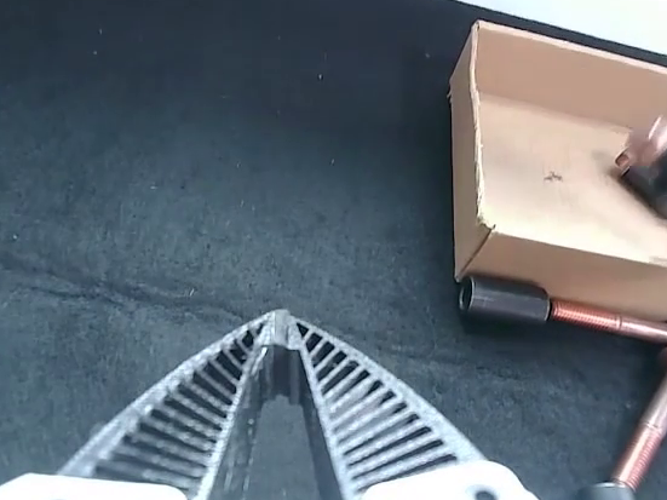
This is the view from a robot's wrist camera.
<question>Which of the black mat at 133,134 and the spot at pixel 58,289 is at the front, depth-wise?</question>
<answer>Closer: the spot at pixel 58,289</answer>
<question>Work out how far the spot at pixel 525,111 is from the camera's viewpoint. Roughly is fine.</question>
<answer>I'd say 30 centimetres.</answer>
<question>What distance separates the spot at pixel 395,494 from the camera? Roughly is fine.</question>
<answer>The depth is 7 centimetres.</answer>
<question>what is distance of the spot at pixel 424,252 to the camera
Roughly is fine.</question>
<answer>Somewhere near 24 centimetres.</answer>
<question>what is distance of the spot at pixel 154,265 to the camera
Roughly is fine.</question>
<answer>21 centimetres from the camera.</answer>
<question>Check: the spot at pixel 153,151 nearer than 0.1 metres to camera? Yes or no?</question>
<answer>no</answer>
